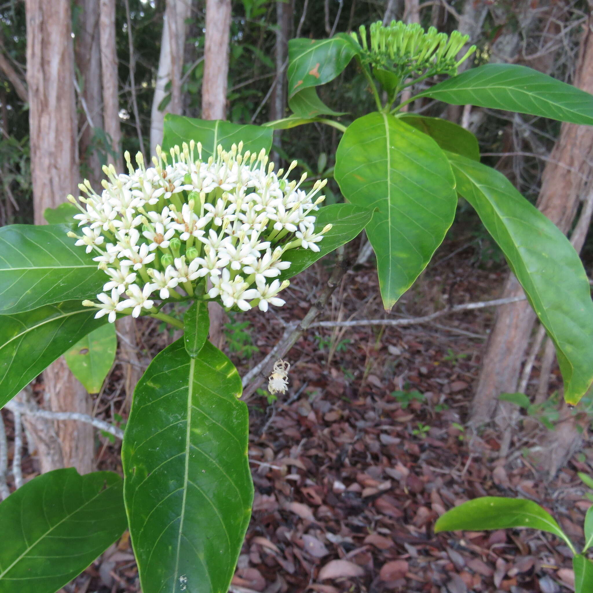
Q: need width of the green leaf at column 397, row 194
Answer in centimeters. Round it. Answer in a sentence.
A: The breadth of the green leaf at column 397, row 194 is about 7 cm.
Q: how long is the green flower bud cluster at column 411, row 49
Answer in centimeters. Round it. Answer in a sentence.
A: At full length, the green flower bud cluster at column 411, row 49 measures close to 9 cm.
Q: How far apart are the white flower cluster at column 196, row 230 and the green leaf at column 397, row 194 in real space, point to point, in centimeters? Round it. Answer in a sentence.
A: The actual distance between the white flower cluster at column 196, row 230 and the green leaf at column 397, row 194 is close to 13 cm.
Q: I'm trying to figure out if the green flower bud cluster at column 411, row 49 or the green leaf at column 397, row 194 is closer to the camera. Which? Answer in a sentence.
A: When the green flower bud cluster at column 411, row 49 and the green leaf at column 397, row 194 are compared by distance to the camera, the closer is the green leaf.
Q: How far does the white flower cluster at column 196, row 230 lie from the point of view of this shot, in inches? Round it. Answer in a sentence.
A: The white flower cluster at column 196, row 230 sits 13 in from the camera.
